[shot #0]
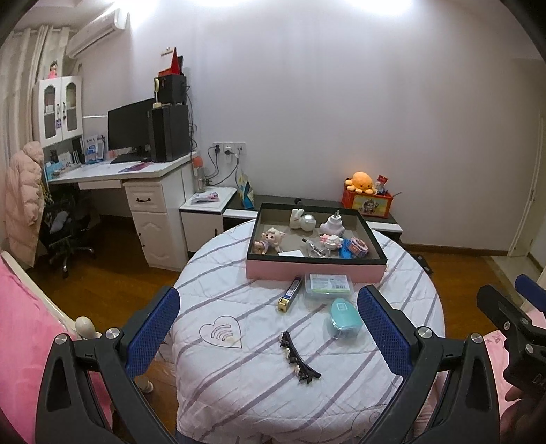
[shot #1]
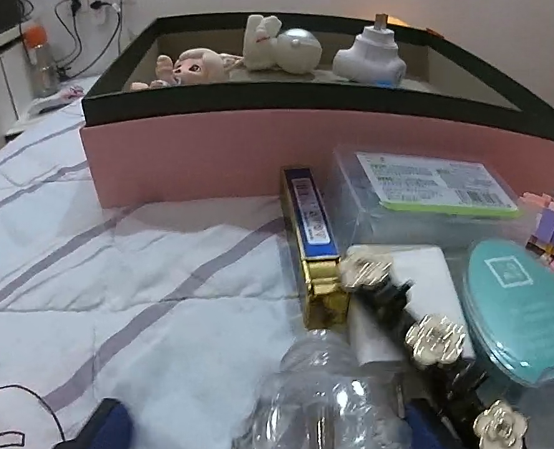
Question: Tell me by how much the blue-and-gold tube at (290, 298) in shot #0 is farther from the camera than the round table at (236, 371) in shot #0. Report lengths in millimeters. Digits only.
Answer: 114

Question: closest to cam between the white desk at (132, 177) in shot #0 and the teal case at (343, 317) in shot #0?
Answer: teal case

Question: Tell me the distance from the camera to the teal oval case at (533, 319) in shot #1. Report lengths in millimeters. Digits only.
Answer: 104

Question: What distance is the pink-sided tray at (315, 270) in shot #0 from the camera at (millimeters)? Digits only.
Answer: 391

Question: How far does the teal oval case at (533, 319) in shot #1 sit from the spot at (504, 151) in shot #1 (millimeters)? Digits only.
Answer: 117

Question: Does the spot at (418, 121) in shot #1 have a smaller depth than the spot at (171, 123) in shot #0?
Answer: yes

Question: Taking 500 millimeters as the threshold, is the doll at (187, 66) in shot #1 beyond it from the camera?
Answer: no

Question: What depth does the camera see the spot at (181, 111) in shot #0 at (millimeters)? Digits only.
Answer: 1206

